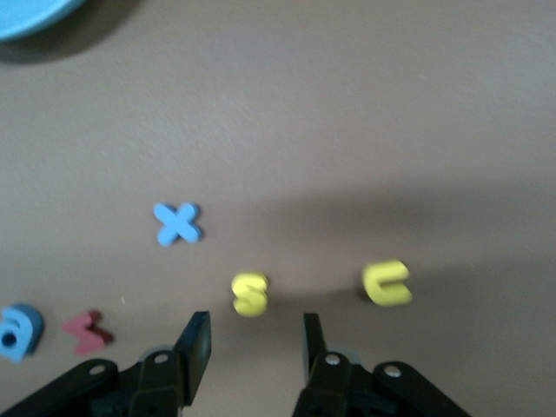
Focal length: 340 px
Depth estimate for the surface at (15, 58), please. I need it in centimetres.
19.9 centimetres

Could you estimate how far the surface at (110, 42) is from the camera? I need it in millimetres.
195 millimetres

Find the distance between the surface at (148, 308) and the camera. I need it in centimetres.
21.2 centimetres

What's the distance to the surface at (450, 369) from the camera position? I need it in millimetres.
204 millimetres

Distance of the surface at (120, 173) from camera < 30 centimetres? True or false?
True

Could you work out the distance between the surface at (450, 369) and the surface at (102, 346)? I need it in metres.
0.217 metres

